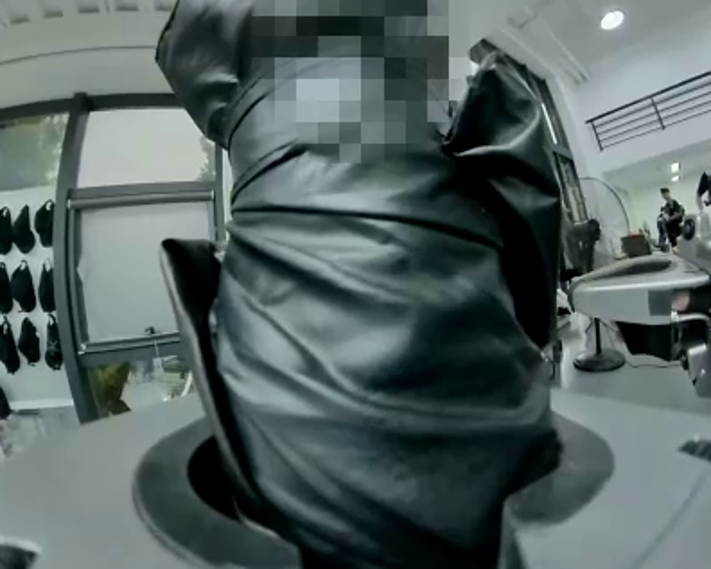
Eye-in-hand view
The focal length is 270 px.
| the spot at pixel (158,307) vs the spot at pixel (623,144) farther | spot at pixel (623,144) |
| far object the spot at pixel (133,182) vs the spot at pixel (582,38) | spot at pixel (582,38) |
| depth reading for the spot at pixel (526,45) (cm) | 335 |
| camera depth of the spot at pixel (584,61) (cm) | 382 |
| camera range to the spot at pixel (356,88) (cm) | 7 |
